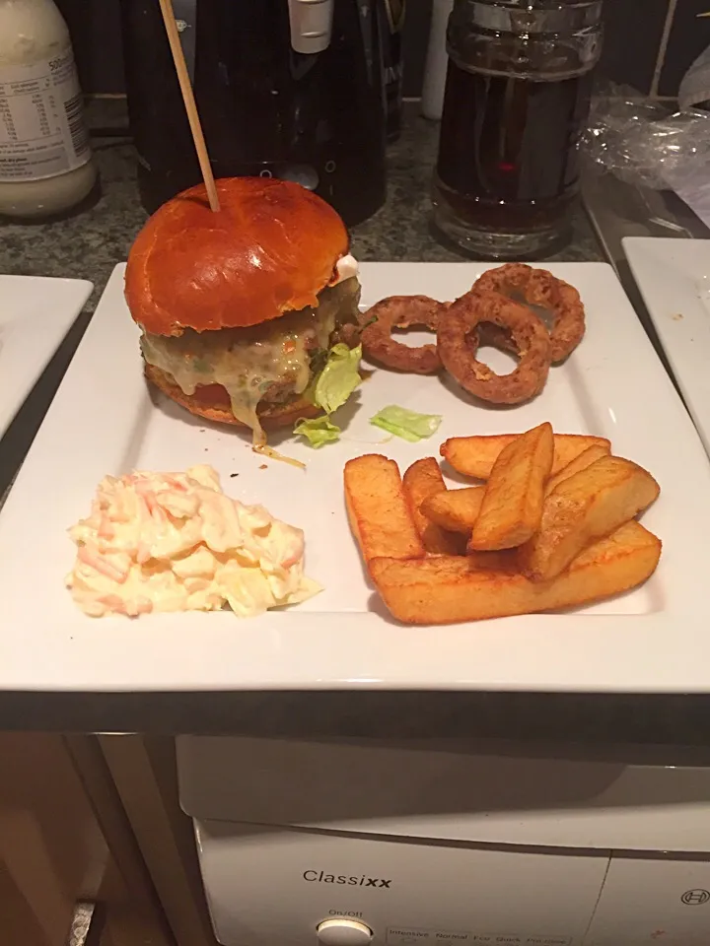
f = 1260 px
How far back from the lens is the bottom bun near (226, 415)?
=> About 57.0 cm.
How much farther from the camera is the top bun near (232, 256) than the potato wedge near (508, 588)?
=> About 7.4 cm.
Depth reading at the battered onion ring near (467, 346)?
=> About 60.7 cm.
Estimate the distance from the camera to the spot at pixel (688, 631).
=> About 46.8 cm.
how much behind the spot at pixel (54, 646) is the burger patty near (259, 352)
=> About 9.9 cm.
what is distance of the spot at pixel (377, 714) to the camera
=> About 45.1 cm.
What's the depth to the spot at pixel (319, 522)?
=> About 53.3 cm.
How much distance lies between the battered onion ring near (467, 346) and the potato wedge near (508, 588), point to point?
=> About 17.4 cm.
